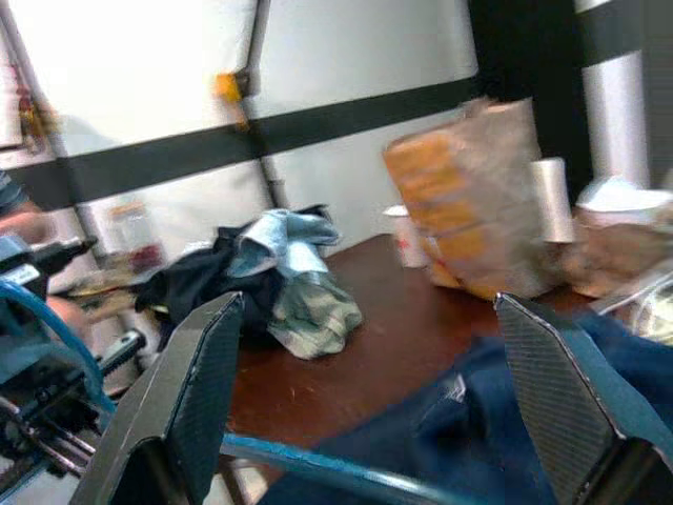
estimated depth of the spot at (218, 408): 3 in.
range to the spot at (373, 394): 17 in.
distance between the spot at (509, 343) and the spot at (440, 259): 19 in.
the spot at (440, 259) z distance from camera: 22 in.
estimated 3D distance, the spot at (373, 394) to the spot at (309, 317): 7 in.
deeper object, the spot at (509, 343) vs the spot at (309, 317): The spot at (309, 317).
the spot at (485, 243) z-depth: 20 in.
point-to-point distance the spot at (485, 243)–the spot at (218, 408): 18 in.
